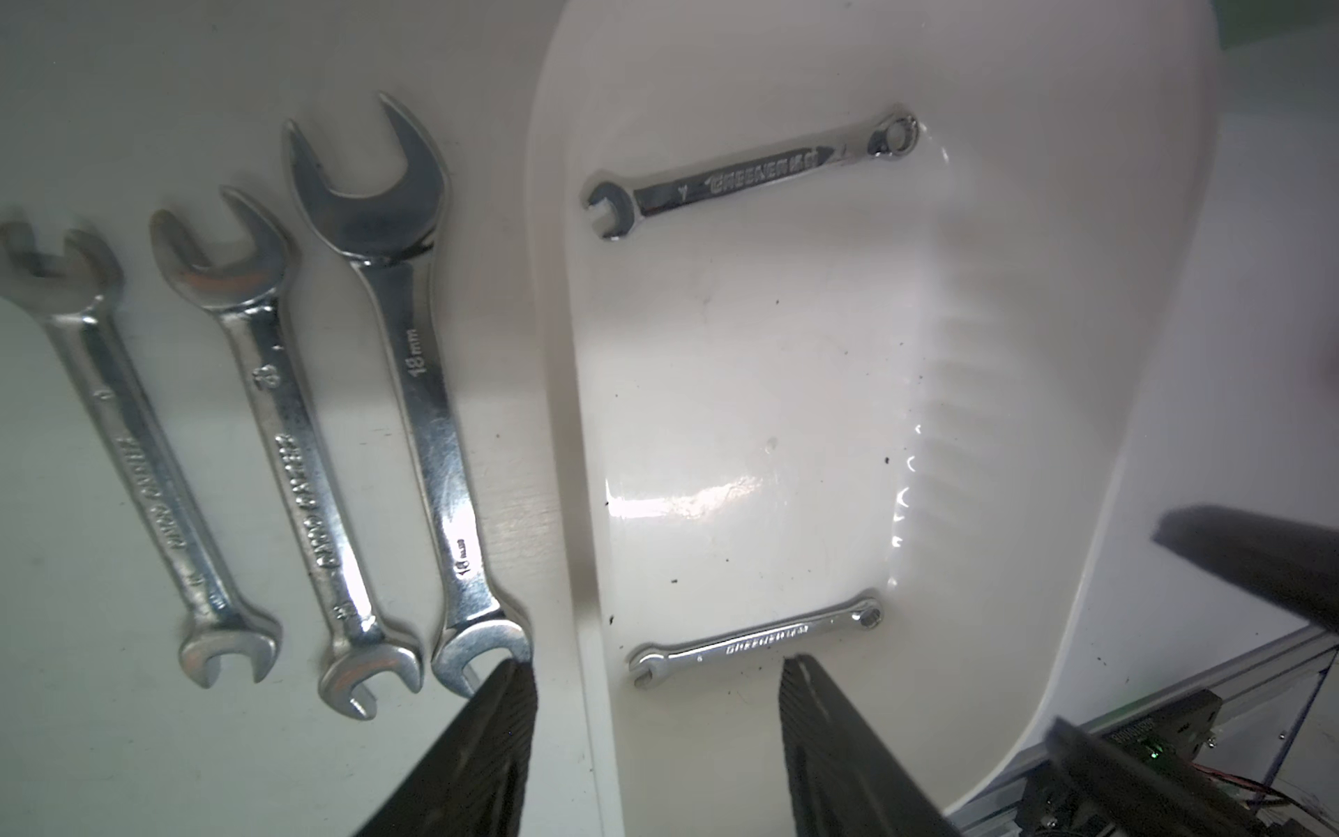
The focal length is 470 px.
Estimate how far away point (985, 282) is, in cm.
16.6
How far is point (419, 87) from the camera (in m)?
0.116
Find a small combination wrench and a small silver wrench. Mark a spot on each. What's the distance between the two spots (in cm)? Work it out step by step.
Small combination wrench: at (876, 141), depth ≈ 15.3 cm
Small silver wrench: at (653, 660), depth ≈ 19.0 cm
Difference in the image plane ≈ 19.2 cm
Depth difference = 19.0 - 15.3 = 3.7 cm
Total distance = √(difference in the image plane² + depth difference²) = √(19.2² + 3.7²) = 19.6 cm
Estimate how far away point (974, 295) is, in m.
0.170
